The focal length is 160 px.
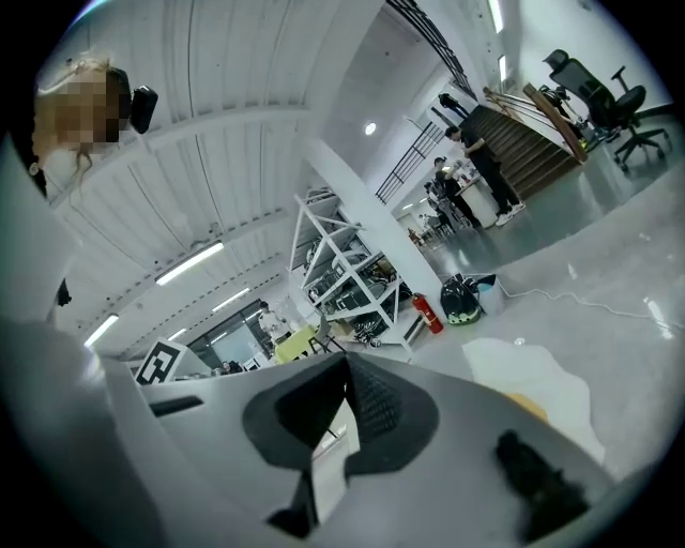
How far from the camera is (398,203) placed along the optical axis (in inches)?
310.24

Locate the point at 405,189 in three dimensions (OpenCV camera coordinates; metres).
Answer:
(2.986, -4.159, 7.265)

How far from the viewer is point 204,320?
4.45m

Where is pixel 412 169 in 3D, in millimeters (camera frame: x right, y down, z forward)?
(3189, -4911, 6559)

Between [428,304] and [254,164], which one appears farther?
[254,164]

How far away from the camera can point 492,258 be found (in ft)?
5.10

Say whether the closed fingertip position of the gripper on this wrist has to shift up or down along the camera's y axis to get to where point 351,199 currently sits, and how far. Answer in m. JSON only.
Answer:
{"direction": "up", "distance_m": 0.906}

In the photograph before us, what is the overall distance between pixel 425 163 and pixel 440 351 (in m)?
7.94

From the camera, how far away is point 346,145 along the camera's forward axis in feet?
18.94

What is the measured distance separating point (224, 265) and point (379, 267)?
4.41m

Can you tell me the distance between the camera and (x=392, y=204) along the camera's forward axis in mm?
8157

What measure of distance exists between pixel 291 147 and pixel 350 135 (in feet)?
16.80

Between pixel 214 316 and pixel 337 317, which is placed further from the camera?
pixel 214 316

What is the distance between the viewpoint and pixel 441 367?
0.63m

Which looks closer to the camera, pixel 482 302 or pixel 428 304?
pixel 482 302

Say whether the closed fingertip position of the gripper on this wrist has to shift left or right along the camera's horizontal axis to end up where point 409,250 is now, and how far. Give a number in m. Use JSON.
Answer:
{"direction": "right", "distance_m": 0.687}

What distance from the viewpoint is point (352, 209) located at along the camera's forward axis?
1798mm

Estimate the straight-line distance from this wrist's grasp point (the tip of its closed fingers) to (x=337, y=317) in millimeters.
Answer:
2541

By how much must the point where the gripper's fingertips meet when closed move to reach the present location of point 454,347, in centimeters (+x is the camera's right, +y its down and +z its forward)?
(55.9, 32.1, 57.9)

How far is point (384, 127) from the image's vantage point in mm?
5803

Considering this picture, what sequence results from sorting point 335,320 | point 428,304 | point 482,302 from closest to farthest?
point 482,302, point 428,304, point 335,320

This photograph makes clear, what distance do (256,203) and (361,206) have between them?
198.1cm

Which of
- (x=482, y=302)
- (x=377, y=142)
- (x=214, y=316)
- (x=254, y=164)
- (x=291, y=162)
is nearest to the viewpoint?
(x=482, y=302)

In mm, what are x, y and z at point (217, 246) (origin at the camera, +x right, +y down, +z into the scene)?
(-2033, -427, 2179)

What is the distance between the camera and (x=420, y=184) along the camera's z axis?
22.023 ft

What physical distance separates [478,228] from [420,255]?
7.972 feet

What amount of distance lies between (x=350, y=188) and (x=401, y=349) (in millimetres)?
1977
